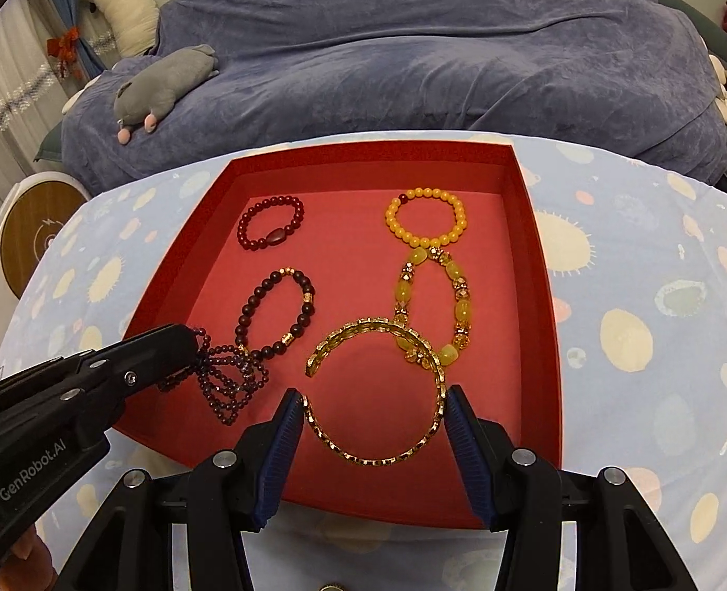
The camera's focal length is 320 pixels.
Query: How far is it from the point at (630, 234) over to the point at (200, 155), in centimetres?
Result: 94.3
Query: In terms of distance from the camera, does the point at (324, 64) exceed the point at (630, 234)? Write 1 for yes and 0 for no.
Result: 1
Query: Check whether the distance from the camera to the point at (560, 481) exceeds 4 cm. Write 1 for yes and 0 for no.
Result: 1
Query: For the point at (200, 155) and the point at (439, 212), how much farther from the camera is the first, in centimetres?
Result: 52.4
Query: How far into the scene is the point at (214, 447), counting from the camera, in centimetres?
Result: 16.5
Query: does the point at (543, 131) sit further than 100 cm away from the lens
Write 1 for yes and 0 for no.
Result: 0
